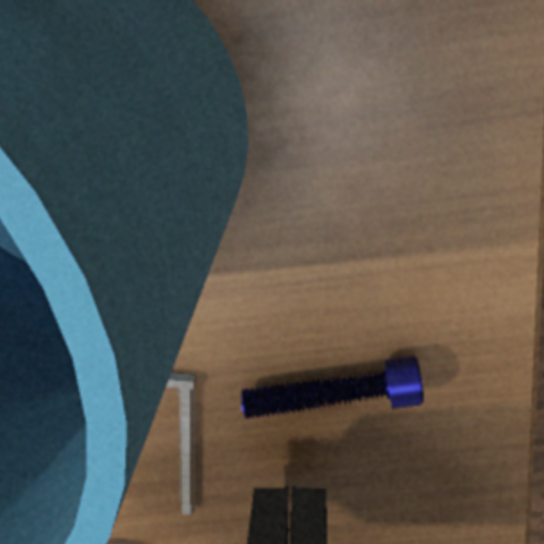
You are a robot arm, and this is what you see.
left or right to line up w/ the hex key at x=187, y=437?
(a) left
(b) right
(a)
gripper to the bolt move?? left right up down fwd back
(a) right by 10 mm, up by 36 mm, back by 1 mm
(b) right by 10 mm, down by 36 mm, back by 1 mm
(a)
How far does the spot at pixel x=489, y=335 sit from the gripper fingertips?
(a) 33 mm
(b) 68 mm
(b)
